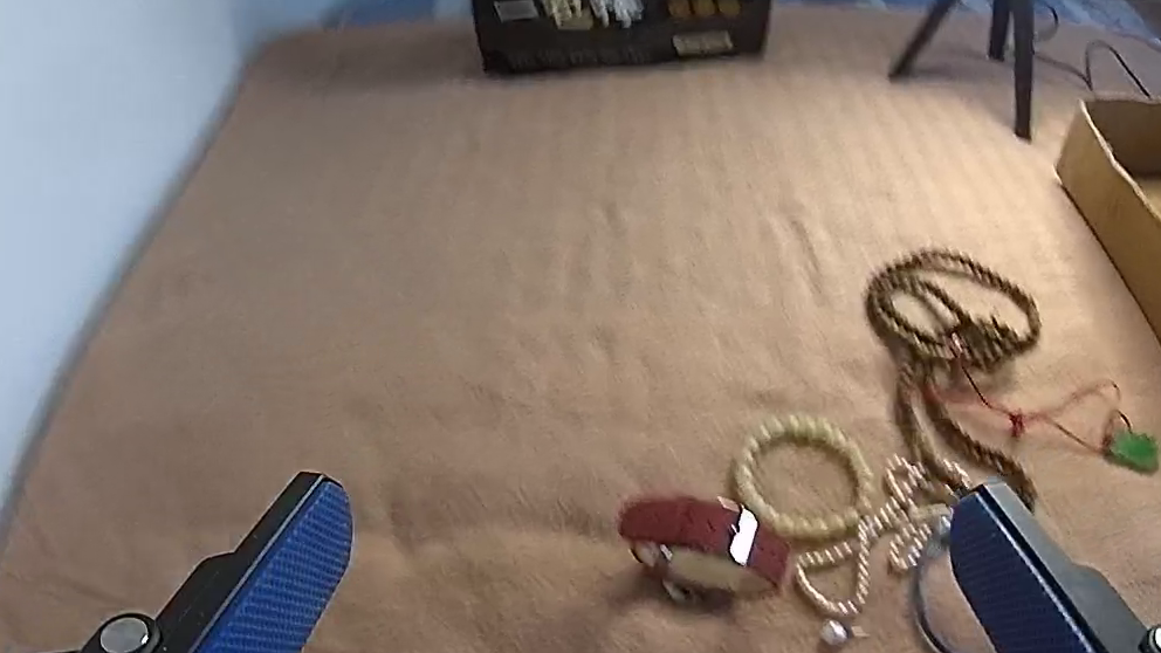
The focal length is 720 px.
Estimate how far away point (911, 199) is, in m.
0.437
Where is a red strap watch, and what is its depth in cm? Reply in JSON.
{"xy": [709, 545], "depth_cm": 23.0}
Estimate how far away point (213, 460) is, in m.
0.304
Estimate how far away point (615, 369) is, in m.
0.346
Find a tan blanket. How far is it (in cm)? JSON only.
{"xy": [508, 308], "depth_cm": 37.6}
